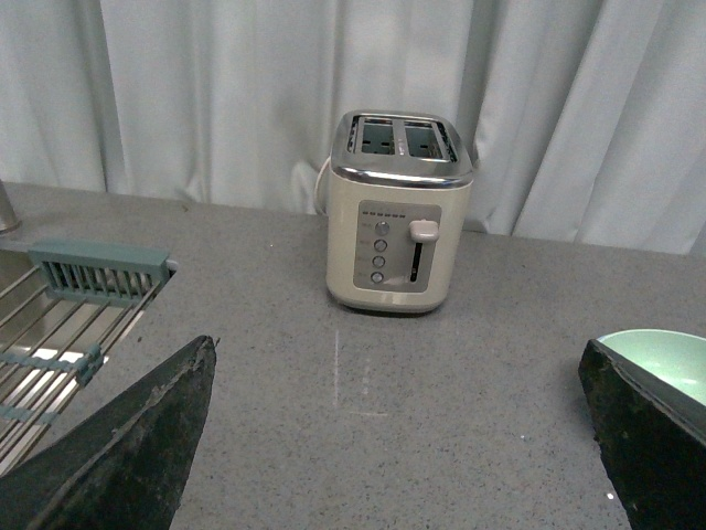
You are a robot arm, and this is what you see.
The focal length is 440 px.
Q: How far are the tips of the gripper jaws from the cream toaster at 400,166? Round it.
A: 37 cm from the fingertips.
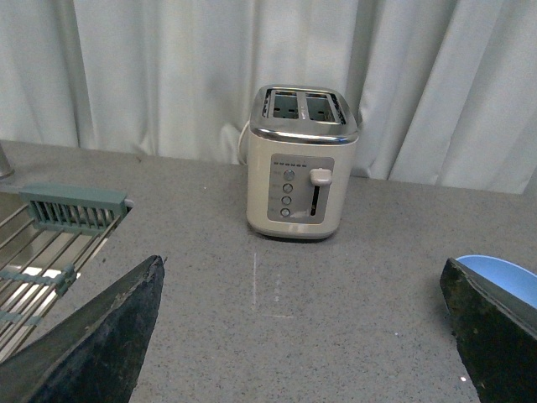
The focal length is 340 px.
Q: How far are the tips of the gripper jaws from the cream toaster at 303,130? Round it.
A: 36 cm from the fingertips.
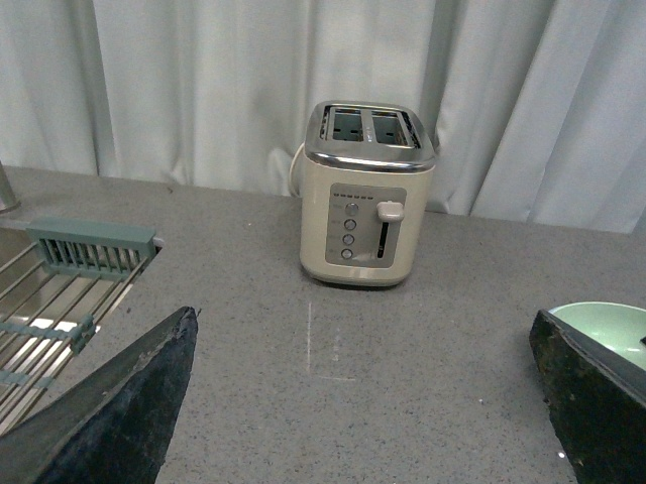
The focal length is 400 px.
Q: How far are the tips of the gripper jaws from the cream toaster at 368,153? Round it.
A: 36 cm from the fingertips.
